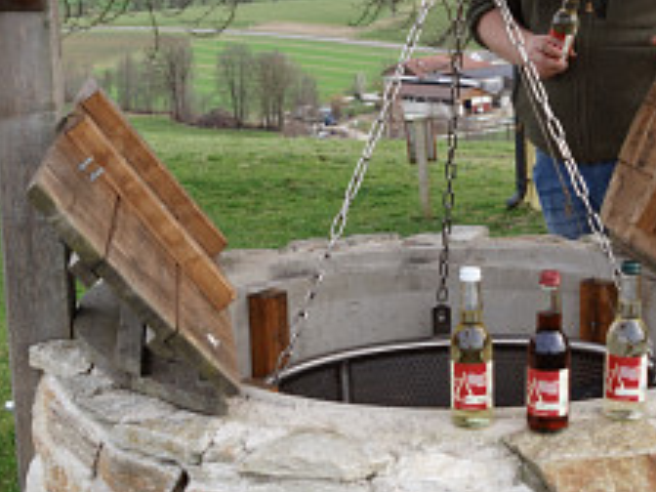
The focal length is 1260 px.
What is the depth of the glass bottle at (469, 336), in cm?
255.3
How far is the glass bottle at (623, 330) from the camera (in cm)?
258.8
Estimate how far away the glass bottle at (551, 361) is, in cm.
248.2
